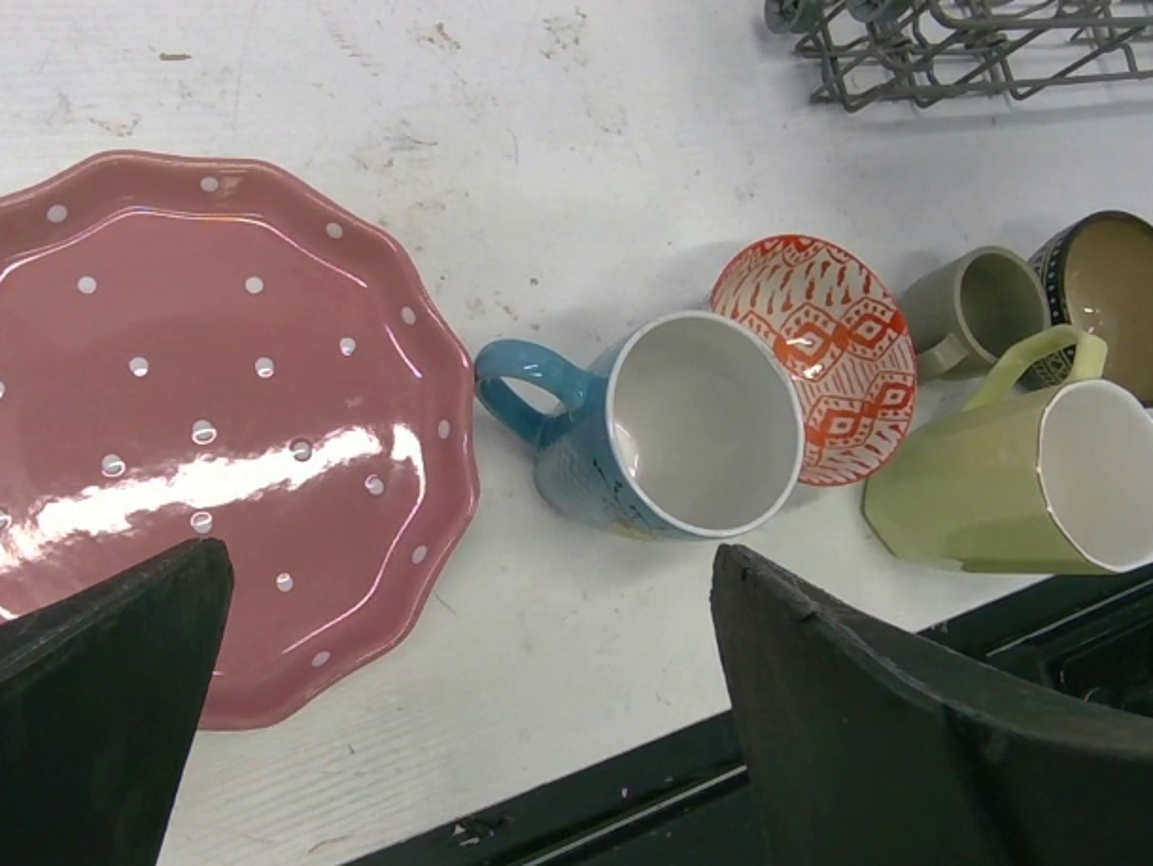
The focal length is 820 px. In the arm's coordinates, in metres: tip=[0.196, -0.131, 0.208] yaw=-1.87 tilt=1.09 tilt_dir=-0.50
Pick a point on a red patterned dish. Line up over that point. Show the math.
Red patterned dish: at (163, 367)
Where the gripper would land: (336, 580)
Error right in the picture ≈ -0.062 m
Error up in the picture ≈ 0.072 m
Picture right, in the arm's axes = (cos(yaw), sin(yaw)) = (cos(-1.87), sin(-1.87)) = (-0.295, -0.956)
Picture up, in the arm's axes = (-sin(yaw), cos(yaw)) = (0.956, -0.295)
Move = error right × picture right + error up × picture up = -0.062 × (-0.295, -0.956) + 0.072 × (0.956, -0.295) = (0.087, 0.038) m
Target = tip + move = (0.196, -0.131) + (0.087, 0.038) = (0.283, -0.093) m
Distance to move = √(0.087² + 0.038²) = 0.095 m
Lined up to begin with (within 0.02 m)? 0.095 ≥ 0.02, so no
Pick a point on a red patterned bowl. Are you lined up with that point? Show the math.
Red patterned bowl: at (798, 292)
Where the gripper would land: (336, 580)
Error right in the picture ≈ 0.227 m
Error up in the picture ≈ 0.146 m
Picture right, in the arm's axes = (cos(yaw), sin(yaw)) = (cos(-1.87), sin(-1.87)) = (-0.295, -0.956)
Picture up, in the arm's axes = (-sin(yaw), cos(yaw)) = (0.956, -0.295)
Move = error right × picture right + error up × picture up = 0.227 × (-0.295, -0.956) + 0.146 × (0.956, -0.295) = (0.073, -0.260) m
Target = tip + move = (0.196, -0.131) + (0.073, -0.260) = (0.269, -0.391) m
Distance to move = √(0.073² + (-0.260)²) = 0.270 m
Lined up (within 0.02 m)? 0.270 ≥ 0.02, so no
